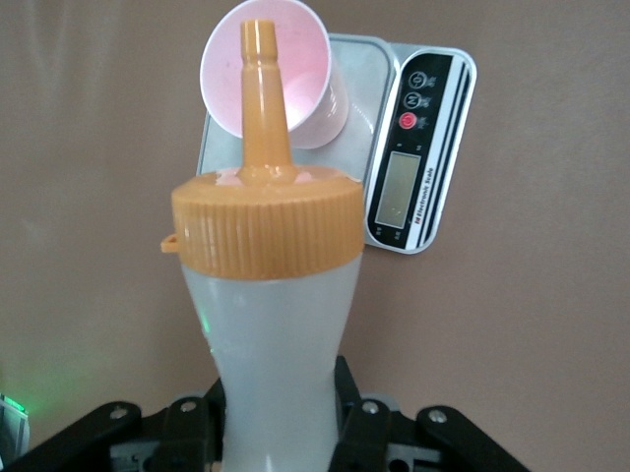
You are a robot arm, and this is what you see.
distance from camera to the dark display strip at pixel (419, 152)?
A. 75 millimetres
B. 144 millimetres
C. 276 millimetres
C
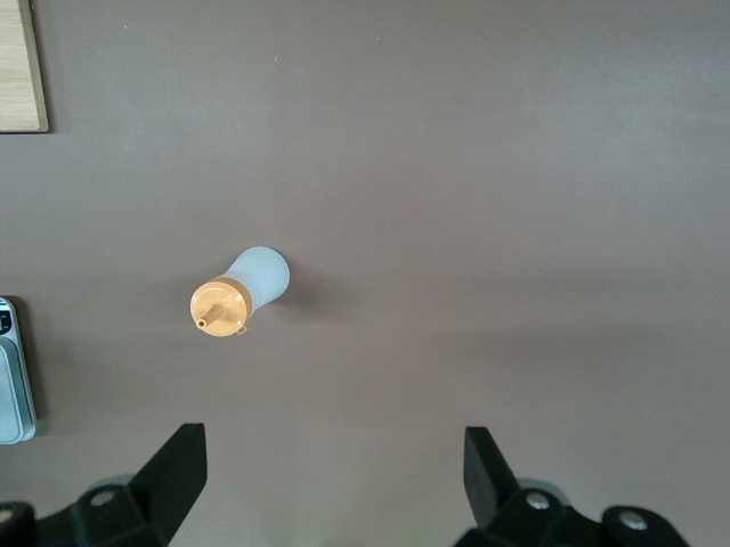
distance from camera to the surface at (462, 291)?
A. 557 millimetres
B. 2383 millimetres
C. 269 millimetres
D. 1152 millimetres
A
